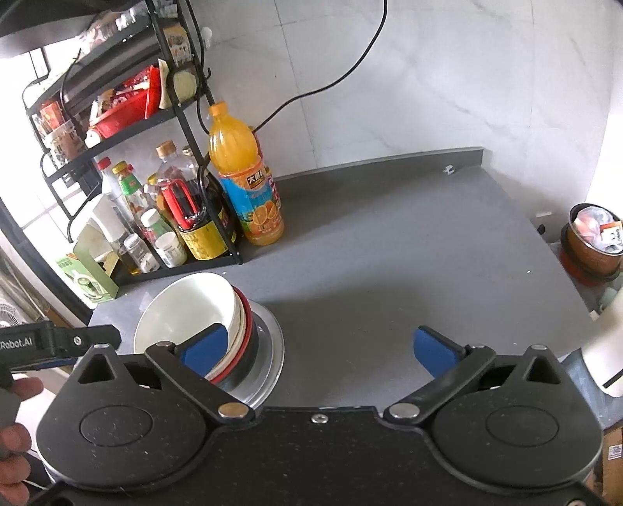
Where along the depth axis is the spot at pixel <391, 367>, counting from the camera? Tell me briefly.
Looking through the camera, the spot at pixel <391, 367> is about 35.1 cm away.

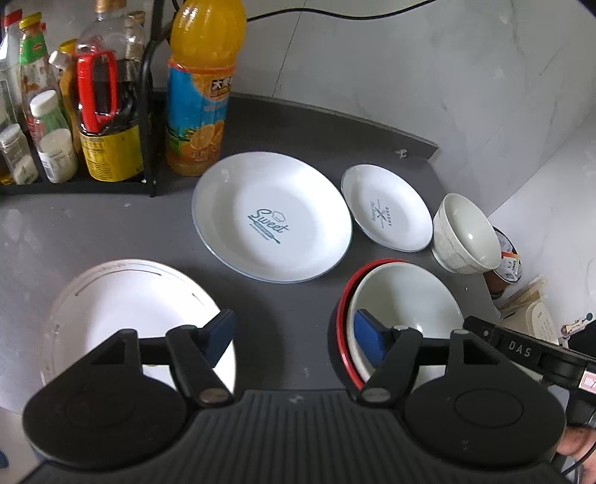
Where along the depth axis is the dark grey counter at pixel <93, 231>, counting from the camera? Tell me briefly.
Looking through the camera, the dark grey counter at pixel <93, 231> is about 28.2 cm away.

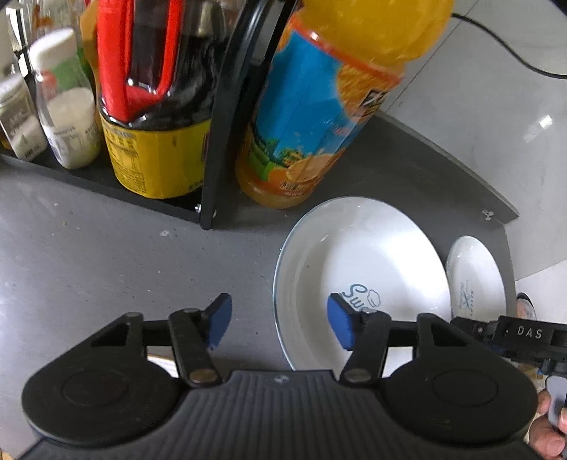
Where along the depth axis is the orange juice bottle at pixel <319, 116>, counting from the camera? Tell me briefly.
Looking through the camera, the orange juice bottle at pixel <319, 116> is about 14.7 cm away.

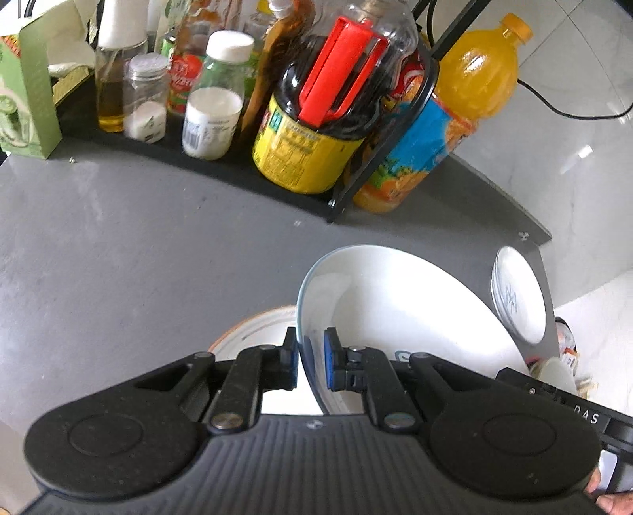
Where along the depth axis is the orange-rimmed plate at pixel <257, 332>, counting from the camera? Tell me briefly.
Looking through the camera, the orange-rimmed plate at pixel <257, 332> is about 21.6 cm away.

